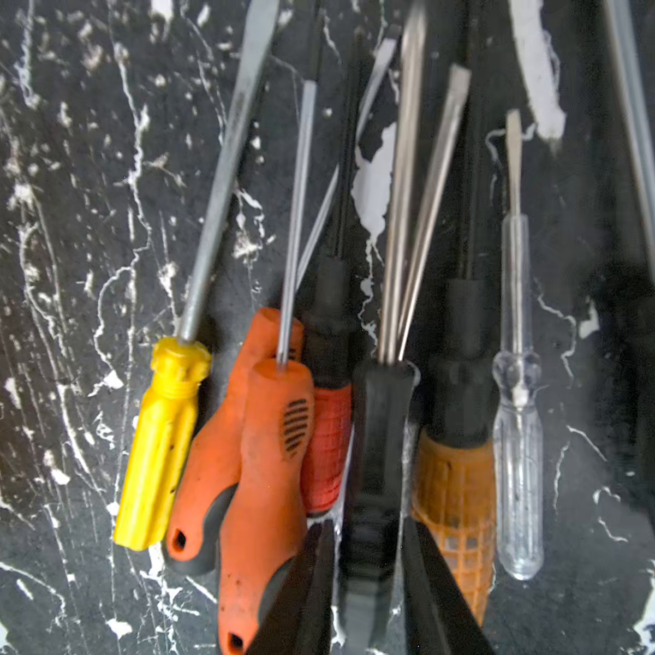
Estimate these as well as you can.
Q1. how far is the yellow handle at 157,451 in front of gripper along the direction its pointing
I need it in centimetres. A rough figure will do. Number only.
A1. 2

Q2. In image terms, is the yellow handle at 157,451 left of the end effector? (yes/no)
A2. Yes.

